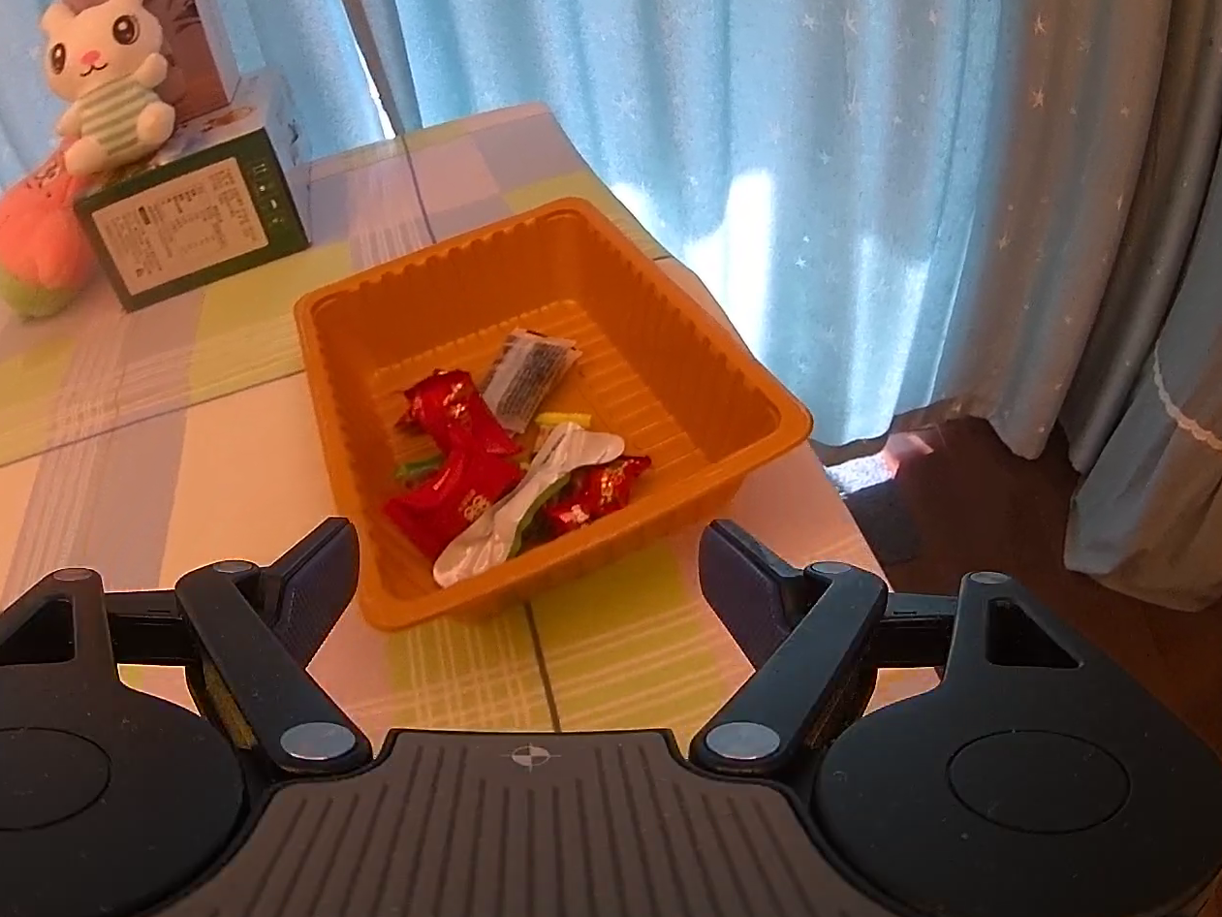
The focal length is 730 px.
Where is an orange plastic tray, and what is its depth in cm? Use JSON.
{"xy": [663, 376], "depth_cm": 42.0}
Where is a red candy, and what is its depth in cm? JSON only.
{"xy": [598, 490], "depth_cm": 36.3}
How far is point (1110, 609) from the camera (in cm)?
89.5
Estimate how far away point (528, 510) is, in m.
0.34
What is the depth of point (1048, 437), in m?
1.11
